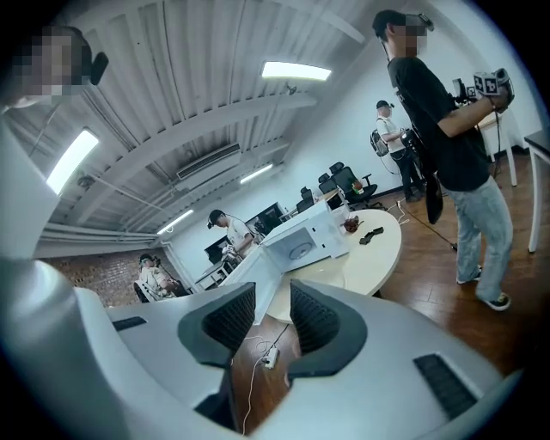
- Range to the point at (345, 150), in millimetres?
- 2554 millimetres
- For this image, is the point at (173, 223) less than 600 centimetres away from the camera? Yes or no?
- yes
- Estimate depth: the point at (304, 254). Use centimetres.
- 79.1 centimetres
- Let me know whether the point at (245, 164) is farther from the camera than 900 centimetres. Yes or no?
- no
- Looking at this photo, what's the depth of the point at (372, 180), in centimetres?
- 240.6 centimetres
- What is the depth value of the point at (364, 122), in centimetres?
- 184.0 centimetres
